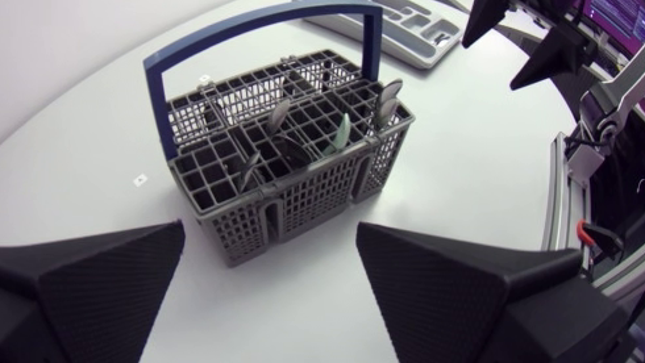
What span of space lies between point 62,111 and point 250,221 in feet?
1.626

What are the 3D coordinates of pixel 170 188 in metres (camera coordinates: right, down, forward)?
(-0.190, 0.012, 0.342)

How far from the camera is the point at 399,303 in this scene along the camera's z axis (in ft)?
0.293

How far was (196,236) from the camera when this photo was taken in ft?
1.017

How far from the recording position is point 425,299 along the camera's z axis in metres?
0.076

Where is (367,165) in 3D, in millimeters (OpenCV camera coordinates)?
(45, -16, 292)

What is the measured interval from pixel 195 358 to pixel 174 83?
0.450 meters

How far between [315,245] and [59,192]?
14.69 inches

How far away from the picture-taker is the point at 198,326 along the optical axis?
25.2 cm

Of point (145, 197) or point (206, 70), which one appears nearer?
point (145, 197)

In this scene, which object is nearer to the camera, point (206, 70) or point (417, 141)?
point (417, 141)

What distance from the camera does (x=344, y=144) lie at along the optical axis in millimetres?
233

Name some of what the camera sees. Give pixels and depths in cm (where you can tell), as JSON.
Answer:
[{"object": "basket", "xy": [296, 207], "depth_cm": 27.8}, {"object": "grey organizer", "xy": [388, 21]}]

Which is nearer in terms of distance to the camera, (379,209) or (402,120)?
(402,120)

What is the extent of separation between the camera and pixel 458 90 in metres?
0.523

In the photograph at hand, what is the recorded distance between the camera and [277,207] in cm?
25.3

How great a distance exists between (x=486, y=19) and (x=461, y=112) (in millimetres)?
240

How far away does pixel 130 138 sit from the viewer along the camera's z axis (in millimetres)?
384
